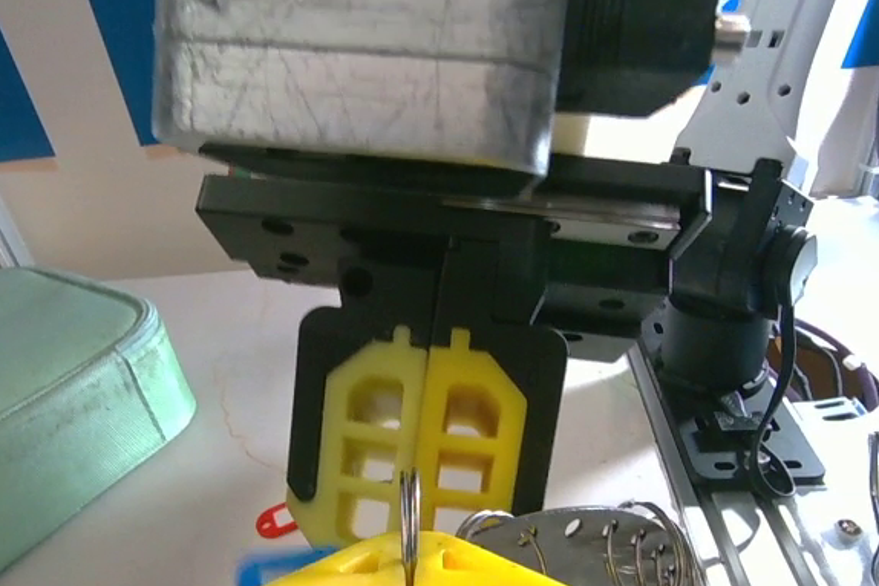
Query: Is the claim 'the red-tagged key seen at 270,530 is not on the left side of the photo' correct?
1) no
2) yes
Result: 1) no
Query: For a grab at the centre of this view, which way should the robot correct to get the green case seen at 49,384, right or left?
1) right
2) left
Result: 2) left
